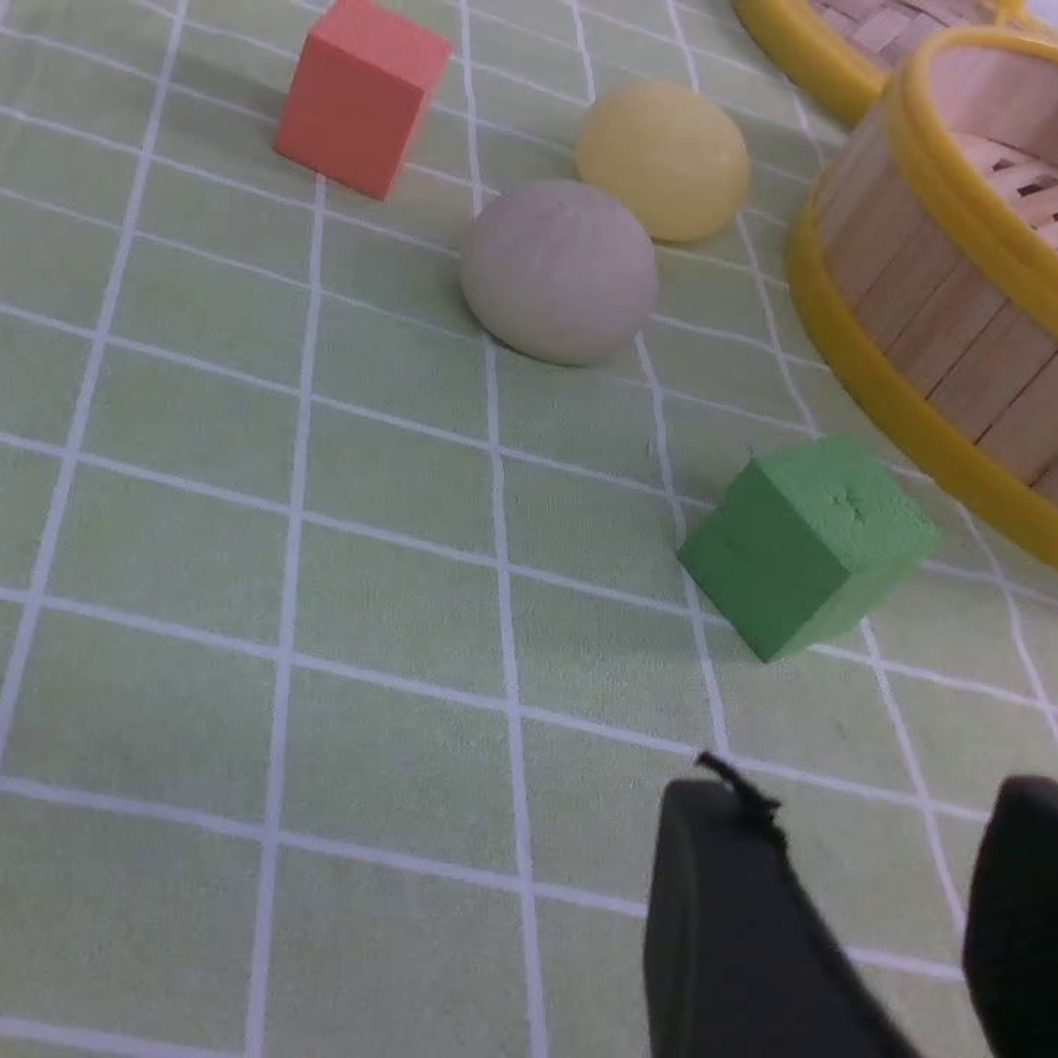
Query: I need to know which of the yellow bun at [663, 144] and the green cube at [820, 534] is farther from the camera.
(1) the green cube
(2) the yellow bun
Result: 2
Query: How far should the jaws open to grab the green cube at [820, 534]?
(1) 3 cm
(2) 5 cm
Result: 2
